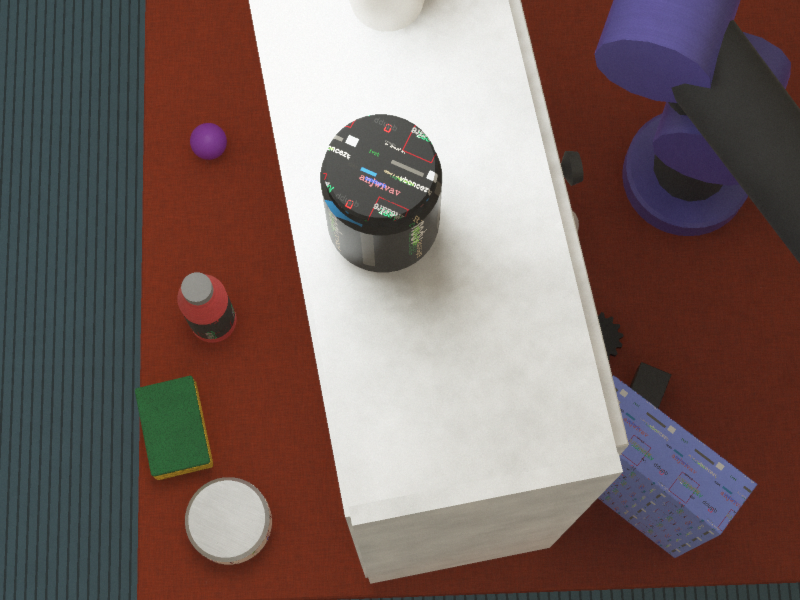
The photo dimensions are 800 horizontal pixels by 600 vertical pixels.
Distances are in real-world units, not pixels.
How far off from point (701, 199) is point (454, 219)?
57.3cm

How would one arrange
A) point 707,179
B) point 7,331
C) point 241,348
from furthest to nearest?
point 7,331 → point 241,348 → point 707,179

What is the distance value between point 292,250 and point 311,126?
0.511m

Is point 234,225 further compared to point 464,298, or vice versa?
point 234,225

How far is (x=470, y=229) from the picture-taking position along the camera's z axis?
3.288 ft

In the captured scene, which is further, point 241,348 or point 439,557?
point 241,348

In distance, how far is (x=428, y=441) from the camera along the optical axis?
96.1 cm

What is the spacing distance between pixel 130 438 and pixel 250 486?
99.8 centimetres

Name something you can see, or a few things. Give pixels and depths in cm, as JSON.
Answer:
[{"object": "jar", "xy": [381, 192], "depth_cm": 89.5}, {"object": "bottle", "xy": [206, 307], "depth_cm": 140.1}]

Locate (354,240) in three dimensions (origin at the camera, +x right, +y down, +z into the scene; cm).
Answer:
(-3.0, -3.9, 93.2)

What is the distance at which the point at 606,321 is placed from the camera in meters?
1.497

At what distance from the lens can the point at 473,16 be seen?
104.7 cm

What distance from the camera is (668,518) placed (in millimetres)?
1311

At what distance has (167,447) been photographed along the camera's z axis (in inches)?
56.60

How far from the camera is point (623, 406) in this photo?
49.49 inches

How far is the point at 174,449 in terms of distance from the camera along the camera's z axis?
4.715 ft

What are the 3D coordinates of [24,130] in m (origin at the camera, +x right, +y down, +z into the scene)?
(-0.672, -0.303, 2.526)

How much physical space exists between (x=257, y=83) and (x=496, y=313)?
0.684m
